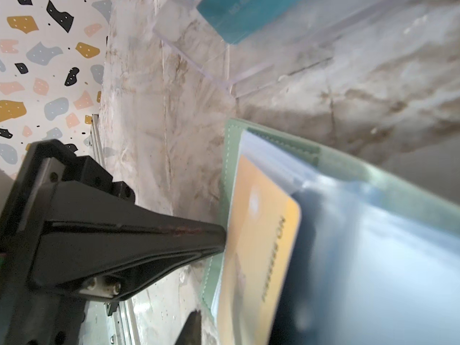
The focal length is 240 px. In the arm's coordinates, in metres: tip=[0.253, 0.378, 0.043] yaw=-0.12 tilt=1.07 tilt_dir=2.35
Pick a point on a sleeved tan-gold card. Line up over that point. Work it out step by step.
Sleeved tan-gold card: pixel (247, 248)
Going straight down, the gripper lands at: (233, 320)
Error right in the image ≈ 0.008 m
Error up in the image ≈ 0.027 m
Image right, in the arm's axes = (cos(yaw), sin(yaw)) = (cos(-0.12), sin(-0.12)) = (0.993, -0.120)
Image up, in the arm's axes = (-sin(yaw), cos(yaw)) = (0.120, 0.993)
Move = error right × image right + error up × image up = 0.008 × (0.993, -0.120) + 0.027 × (0.120, 0.993) = (0.011, 0.026) m
New position = tip + move = (0.253, 0.378) + (0.011, 0.026) = (0.264, 0.404) m
Distance to move = √(0.011² + 0.026²) = 0.028 m
Lined up before the move (within 0.02 m)? 0.028 ≥ 0.02, so no
